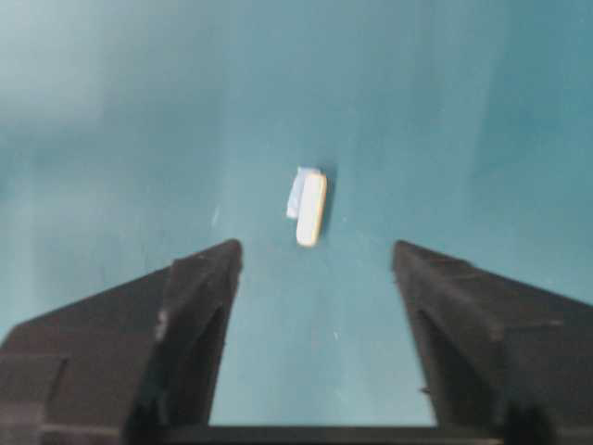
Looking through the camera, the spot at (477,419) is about 11.4 cm away.
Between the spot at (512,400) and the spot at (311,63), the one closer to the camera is the spot at (512,400).
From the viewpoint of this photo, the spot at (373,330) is 20.6 cm away.
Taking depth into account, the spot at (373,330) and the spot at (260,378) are 4.3 cm apart.
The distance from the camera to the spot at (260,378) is 21.1 cm.
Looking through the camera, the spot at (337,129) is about 19.9 cm away.
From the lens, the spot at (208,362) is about 12.7 cm away.
